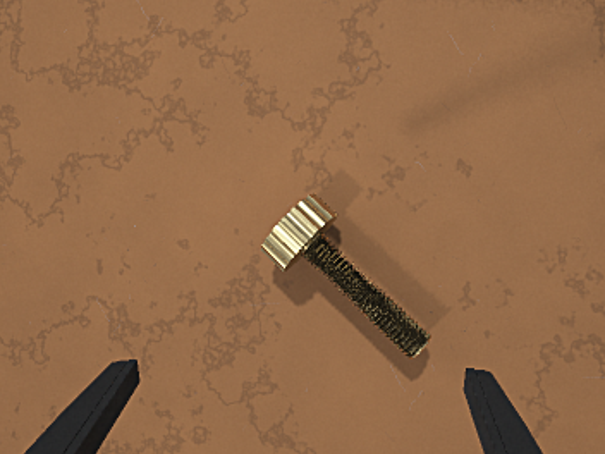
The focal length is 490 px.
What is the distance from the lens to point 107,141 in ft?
0.946

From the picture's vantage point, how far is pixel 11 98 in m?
0.302

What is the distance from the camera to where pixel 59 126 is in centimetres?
29.5

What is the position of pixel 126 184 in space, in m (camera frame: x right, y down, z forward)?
(-0.098, -0.025, 0.287)

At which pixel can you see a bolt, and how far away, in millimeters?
(323, 255), 236 millimeters

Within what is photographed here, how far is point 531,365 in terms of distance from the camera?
0.238 metres

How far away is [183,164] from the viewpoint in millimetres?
277

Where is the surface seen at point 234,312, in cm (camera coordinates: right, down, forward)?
(-3.6, 4.6, 27.7)

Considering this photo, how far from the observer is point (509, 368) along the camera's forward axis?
241mm

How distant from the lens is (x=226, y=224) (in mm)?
274

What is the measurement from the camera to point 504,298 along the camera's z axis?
23.9 centimetres
